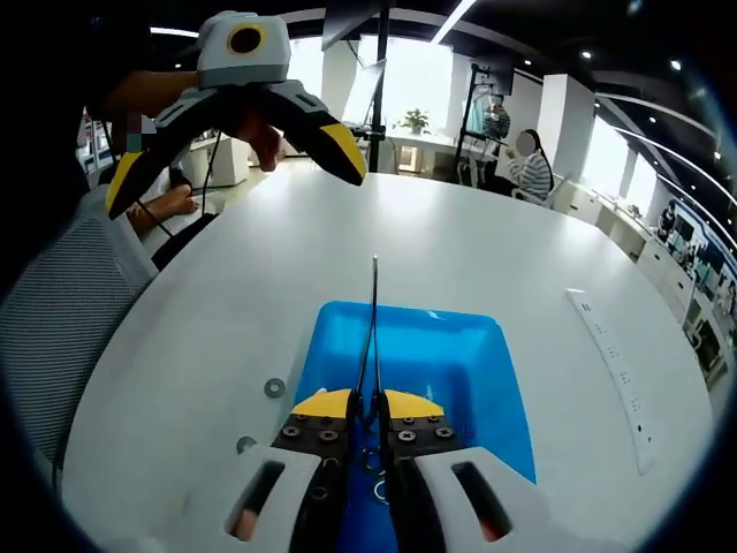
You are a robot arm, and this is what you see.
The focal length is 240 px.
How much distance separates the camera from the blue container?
approximately 170 mm
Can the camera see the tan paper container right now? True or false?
false
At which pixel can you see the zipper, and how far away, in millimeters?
not in the image
